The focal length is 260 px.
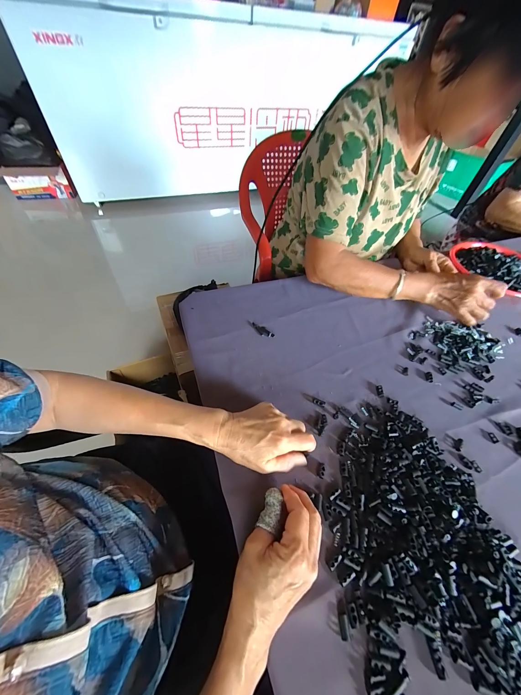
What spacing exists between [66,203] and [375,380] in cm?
275.5

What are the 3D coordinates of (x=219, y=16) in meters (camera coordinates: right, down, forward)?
(-0.242, -1.957, 1.532)

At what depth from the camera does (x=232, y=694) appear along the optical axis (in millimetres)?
197

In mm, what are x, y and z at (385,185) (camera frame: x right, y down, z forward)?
(259, -337, 538)

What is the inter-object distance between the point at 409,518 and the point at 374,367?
231mm

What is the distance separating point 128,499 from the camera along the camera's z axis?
30.0cm

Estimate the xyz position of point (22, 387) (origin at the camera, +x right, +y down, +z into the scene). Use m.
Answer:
(-0.231, 0.039, 0.250)

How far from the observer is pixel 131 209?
2.110m

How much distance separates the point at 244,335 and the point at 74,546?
34.9cm

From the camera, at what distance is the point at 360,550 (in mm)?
288

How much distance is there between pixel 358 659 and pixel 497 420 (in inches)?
14.83

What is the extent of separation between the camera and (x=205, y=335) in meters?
0.476

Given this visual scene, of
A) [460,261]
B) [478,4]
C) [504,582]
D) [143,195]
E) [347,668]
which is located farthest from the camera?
[143,195]

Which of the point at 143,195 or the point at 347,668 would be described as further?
the point at 143,195

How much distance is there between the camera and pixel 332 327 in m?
0.519

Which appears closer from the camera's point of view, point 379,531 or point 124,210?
point 379,531

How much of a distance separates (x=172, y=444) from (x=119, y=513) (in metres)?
0.175

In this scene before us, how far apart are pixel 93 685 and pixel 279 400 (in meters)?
0.317

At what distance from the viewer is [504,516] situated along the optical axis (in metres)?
0.329

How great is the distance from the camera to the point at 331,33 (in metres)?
1.716

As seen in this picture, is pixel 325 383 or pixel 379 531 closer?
pixel 379 531

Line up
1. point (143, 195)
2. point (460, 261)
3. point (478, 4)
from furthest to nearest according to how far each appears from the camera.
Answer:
1. point (143, 195)
2. point (460, 261)
3. point (478, 4)

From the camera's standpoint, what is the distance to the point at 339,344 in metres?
0.491
